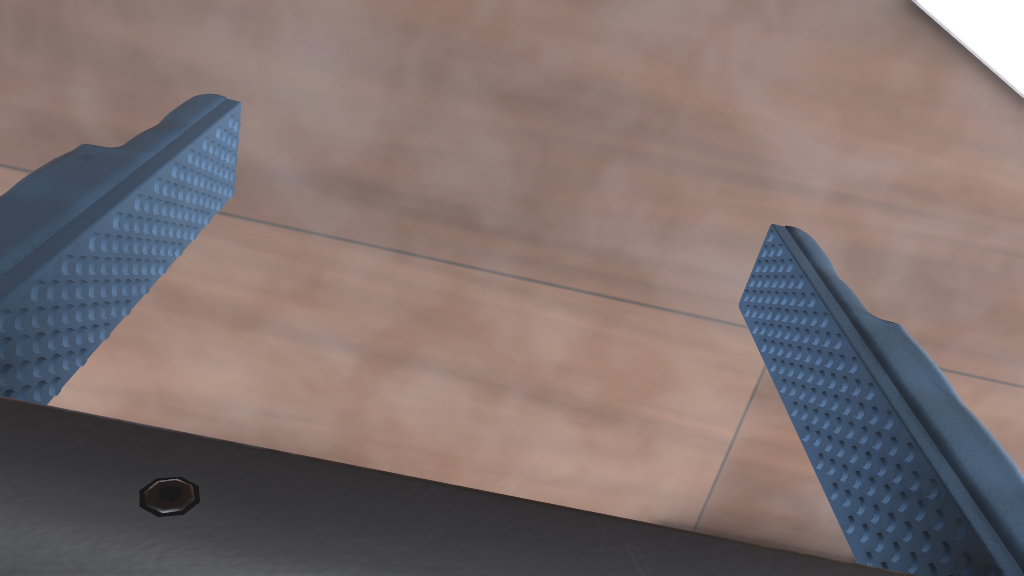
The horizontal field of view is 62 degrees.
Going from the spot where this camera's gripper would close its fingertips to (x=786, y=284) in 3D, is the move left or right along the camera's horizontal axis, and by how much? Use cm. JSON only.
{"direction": "right", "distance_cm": 6.3}

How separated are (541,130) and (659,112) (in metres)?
0.040

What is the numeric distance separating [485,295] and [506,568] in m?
0.249

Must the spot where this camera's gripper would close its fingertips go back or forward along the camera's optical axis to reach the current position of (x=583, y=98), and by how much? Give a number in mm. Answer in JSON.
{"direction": "forward", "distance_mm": 78}

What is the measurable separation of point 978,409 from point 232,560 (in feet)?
1.131

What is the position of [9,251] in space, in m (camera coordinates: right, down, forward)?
(-0.069, -0.005, 0.116)

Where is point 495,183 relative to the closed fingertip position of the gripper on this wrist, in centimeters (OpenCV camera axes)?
(-0.4, -1.8, 9.2)

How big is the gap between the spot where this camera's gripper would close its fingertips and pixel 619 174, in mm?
101

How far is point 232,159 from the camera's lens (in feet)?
0.649

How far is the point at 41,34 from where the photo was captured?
279mm

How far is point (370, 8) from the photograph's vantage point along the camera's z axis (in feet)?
0.897

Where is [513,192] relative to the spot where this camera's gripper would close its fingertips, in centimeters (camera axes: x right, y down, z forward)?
(0.3, -1.5, 9.4)

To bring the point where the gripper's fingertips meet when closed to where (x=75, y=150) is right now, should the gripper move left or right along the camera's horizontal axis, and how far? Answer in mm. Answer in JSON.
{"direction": "left", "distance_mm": 76}

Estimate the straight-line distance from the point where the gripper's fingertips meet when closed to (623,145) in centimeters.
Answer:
9.9

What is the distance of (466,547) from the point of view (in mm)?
73

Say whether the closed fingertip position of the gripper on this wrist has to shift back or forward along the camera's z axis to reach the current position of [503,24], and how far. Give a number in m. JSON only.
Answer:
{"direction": "forward", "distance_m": 0.068}

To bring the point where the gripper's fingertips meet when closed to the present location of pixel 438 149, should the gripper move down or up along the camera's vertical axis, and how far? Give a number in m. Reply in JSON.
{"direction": "up", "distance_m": 0.029}

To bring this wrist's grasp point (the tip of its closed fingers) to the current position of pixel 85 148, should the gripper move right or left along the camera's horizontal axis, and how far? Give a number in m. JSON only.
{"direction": "left", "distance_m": 0.075}

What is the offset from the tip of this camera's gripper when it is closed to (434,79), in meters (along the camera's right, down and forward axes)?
(-0.024, -0.050, 0.076)

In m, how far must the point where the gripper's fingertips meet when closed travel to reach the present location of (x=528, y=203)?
0.096
